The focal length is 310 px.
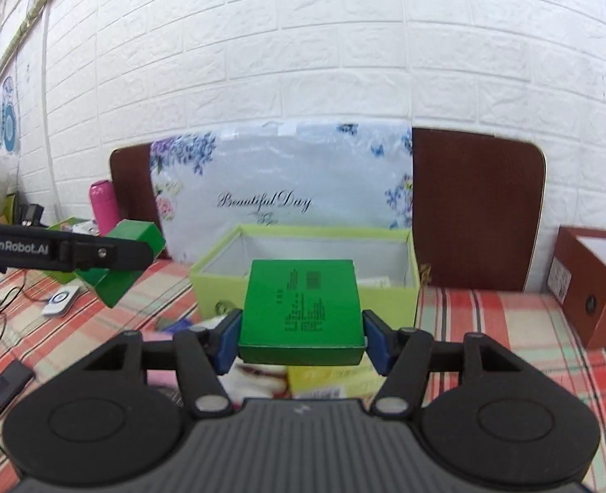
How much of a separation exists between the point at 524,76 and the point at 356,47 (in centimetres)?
26.2

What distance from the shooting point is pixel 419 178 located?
40.9 centimetres

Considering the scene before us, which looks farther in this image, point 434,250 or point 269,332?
point 434,250

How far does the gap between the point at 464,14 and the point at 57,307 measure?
82.4 cm

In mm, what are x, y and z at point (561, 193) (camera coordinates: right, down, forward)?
(413, -82, 353)

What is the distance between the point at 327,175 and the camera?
0.450m

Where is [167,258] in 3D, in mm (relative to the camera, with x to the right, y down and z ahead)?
(-300, 28, 630)

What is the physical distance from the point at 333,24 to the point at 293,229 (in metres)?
0.333

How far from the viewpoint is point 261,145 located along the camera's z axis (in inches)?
18.31

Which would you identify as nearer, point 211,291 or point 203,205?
point 211,291

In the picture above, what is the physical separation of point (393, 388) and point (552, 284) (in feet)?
1.642

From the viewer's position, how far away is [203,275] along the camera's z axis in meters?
0.364

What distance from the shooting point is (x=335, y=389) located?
255 millimetres

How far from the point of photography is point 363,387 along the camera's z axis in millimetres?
257

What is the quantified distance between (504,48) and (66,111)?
3.368ft

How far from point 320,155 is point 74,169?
0.729 m

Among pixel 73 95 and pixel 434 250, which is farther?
pixel 73 95

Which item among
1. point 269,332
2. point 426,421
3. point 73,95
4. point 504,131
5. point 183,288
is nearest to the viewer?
point 426,421

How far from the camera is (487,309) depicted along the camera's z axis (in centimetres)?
37.4

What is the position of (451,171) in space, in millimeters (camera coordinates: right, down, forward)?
(211, -105, 390)

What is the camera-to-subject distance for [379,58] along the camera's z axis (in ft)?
1.239

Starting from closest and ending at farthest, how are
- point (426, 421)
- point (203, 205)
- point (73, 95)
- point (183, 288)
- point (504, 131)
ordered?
point (426, 421)
point (504, 131)
point (183, 288)
point (203, 205)
point (73, 95)

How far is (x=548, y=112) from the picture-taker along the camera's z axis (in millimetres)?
317
